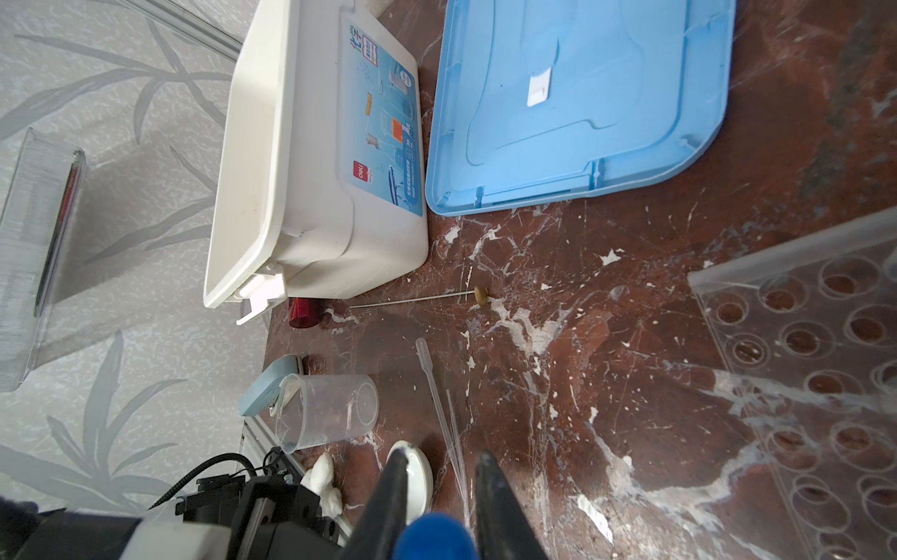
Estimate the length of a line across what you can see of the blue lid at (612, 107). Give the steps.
True span ≈ 25.8 cm
Edges: (434, 107), (724, 107)
Span in pixels = 724 - 434 = 290 px
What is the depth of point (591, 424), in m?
0.212
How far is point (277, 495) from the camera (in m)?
0.183
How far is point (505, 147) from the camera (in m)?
0.290
